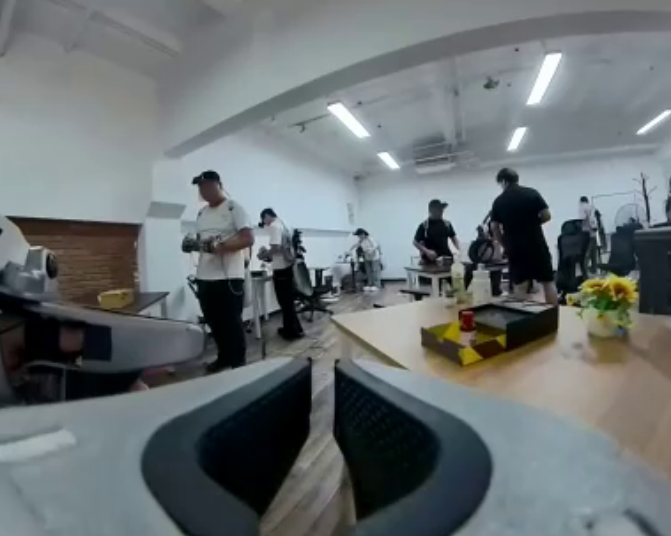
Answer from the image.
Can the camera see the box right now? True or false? true
